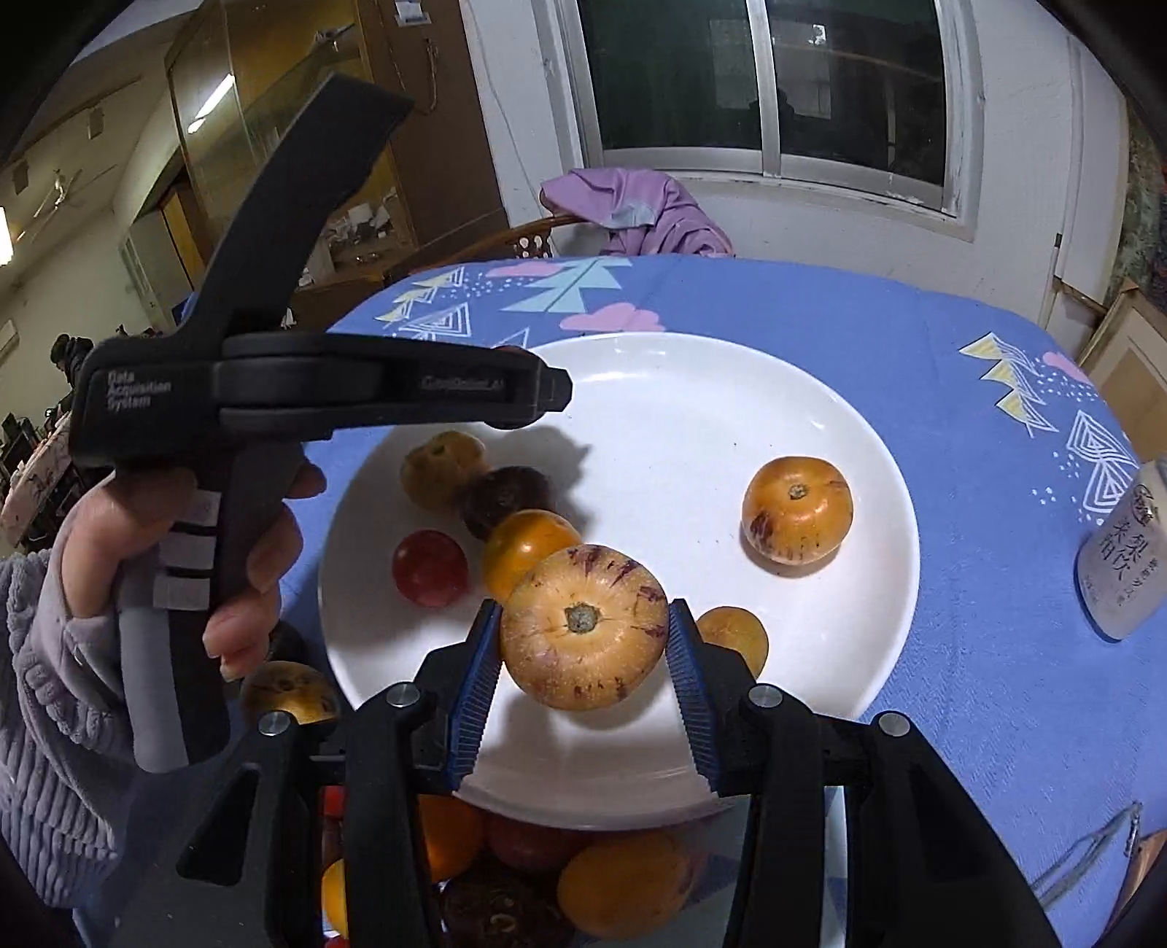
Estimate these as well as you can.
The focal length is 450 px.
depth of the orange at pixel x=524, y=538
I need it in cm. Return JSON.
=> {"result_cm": 15.7}
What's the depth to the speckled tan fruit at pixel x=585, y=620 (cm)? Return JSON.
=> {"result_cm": 11.6}
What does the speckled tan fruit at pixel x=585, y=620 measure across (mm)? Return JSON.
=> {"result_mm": 48}
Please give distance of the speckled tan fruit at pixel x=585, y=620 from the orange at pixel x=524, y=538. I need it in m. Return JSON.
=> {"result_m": 0.050}
